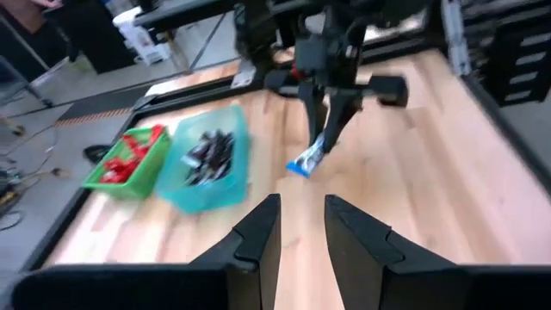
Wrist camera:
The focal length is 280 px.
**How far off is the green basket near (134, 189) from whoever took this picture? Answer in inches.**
18.8 in

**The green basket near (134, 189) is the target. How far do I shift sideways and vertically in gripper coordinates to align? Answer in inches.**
Left: 10.1 in / down: 6.3 in

